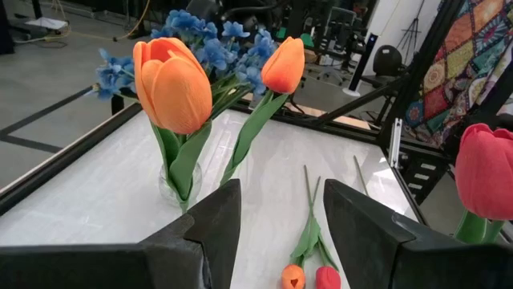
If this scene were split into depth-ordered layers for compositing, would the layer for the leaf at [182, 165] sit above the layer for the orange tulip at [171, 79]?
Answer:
no
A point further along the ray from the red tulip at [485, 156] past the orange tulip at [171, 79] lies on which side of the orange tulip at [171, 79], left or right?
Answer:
left
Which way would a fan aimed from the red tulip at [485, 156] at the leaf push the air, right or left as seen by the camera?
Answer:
left
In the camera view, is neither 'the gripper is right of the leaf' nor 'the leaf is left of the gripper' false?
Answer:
yes
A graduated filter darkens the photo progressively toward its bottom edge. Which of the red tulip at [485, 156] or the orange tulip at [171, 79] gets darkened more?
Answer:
the red tulip
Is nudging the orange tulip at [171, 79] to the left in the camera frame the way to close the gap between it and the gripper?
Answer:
no
